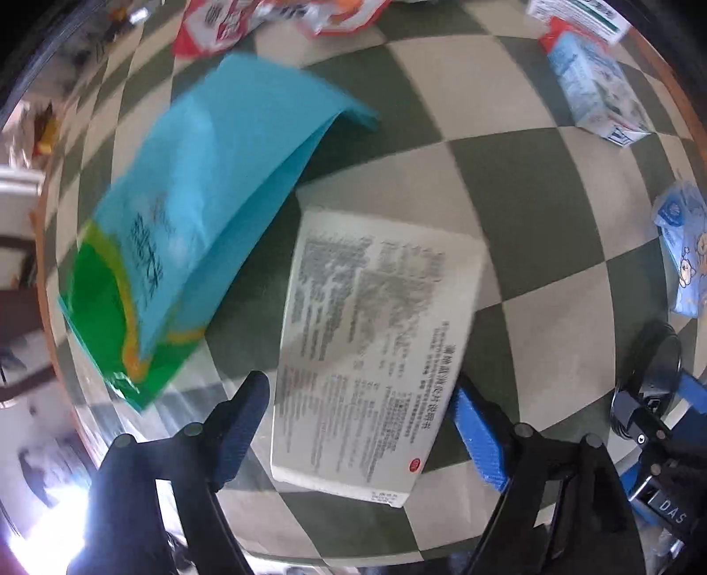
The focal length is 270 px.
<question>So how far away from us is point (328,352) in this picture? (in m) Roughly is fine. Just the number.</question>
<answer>0.10</answer>
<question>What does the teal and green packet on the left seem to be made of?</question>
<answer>Flexible plastic or foil</answer>
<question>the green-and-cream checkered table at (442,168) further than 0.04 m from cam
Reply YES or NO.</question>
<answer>YES</answer>
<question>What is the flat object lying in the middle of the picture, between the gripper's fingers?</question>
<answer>A white leaflet or box with printed text</answer>
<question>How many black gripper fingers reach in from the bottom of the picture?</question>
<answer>There are two gripper fingers.</answer>
